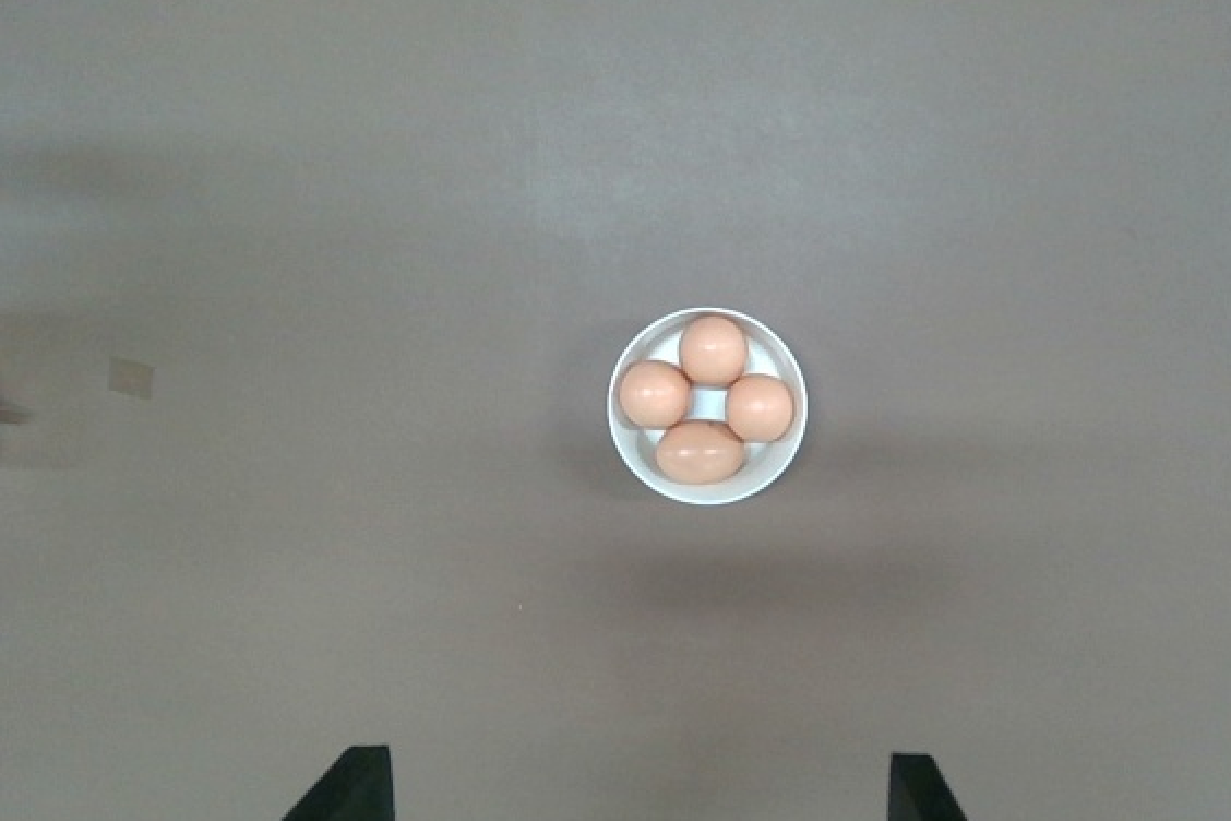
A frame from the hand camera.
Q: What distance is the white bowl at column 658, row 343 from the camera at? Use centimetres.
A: approx. 52.7 centimetres
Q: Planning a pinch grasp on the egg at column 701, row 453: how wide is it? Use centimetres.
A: approx. 3.7 centimetres
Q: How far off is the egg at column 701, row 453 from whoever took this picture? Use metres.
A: approx. 0.515 metres
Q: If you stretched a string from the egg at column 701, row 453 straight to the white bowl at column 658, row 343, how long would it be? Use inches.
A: approx. 2.9 inches
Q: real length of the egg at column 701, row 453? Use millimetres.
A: approx. 54 millimetres
